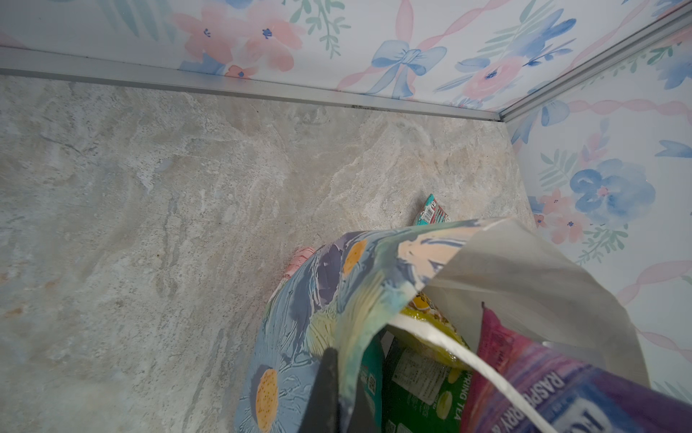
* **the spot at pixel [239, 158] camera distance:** 30.9 cm
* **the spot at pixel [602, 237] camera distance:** 62.5 cm
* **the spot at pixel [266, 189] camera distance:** 31.9 cm
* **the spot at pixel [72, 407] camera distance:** 20.2 cm
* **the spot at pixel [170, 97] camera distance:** 28.3 cm
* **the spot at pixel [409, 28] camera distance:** 35.3 cm
